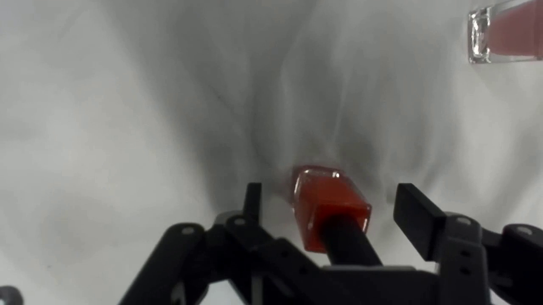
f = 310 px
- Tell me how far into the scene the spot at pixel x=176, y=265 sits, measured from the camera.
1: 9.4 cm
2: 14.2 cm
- 1: 9.4 cm
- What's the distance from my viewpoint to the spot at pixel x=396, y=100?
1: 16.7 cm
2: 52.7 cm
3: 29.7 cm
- 1: 16.7 cm
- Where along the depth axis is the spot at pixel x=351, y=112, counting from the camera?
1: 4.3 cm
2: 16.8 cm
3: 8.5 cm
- 2: 16.8 cm
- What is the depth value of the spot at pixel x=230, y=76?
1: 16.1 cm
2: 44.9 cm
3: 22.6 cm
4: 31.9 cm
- 1: 16.1 cm
